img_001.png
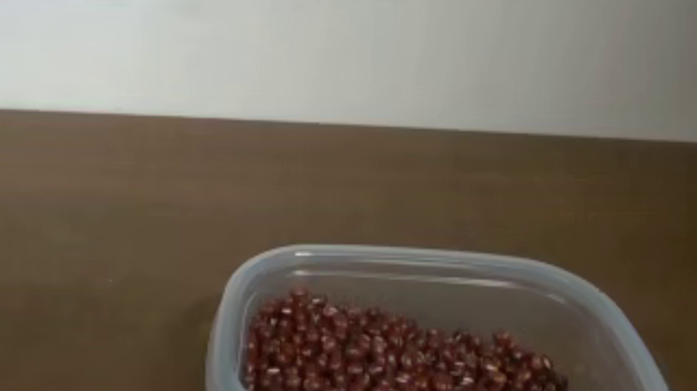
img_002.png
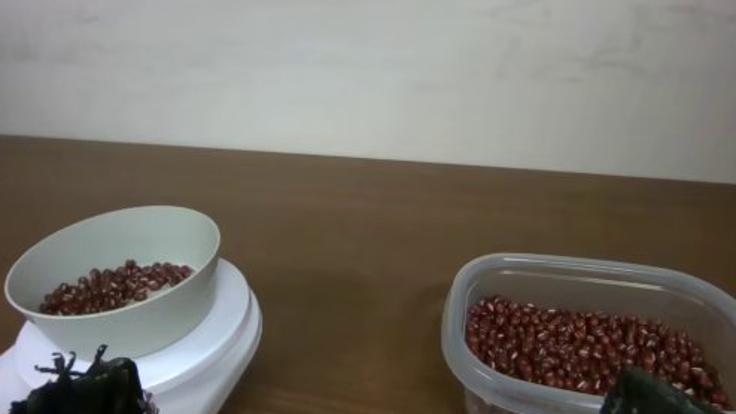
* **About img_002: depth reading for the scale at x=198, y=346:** 29.3 cm
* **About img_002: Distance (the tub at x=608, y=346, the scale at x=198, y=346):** 24.2 cm
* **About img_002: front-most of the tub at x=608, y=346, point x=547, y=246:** the tub at x=608, y=346
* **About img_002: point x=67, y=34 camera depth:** 66.0 cm
